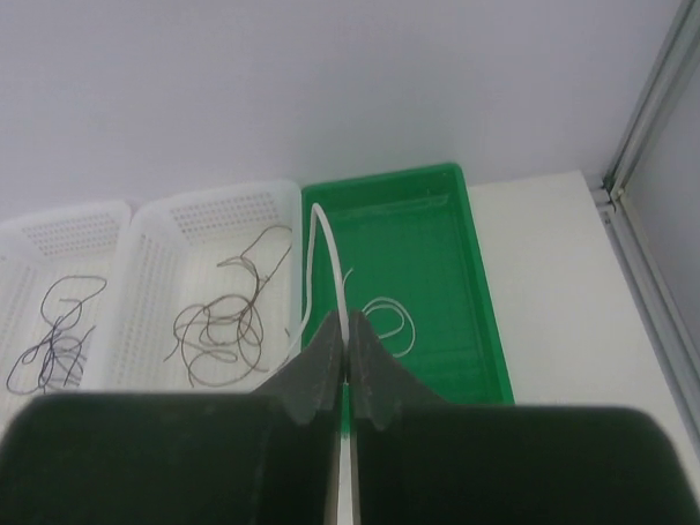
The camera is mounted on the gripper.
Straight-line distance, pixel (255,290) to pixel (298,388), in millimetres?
approximately 620 millimetres
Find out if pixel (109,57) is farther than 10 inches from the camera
yep
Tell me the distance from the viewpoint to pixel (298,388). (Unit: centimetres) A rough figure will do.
approximately 8 centimetres
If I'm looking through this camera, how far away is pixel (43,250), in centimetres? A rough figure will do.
approximately 78 centimetres
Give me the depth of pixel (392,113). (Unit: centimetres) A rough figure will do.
approximately 60 centimetres
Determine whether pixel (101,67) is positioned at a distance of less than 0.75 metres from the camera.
yep
